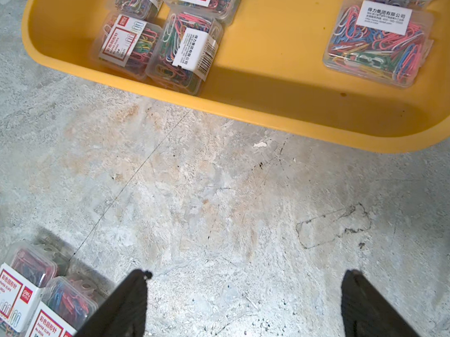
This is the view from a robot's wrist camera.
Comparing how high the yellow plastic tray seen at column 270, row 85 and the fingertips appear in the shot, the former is higher.
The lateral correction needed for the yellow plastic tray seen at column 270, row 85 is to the right.
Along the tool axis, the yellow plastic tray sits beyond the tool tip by 18.1 cm.
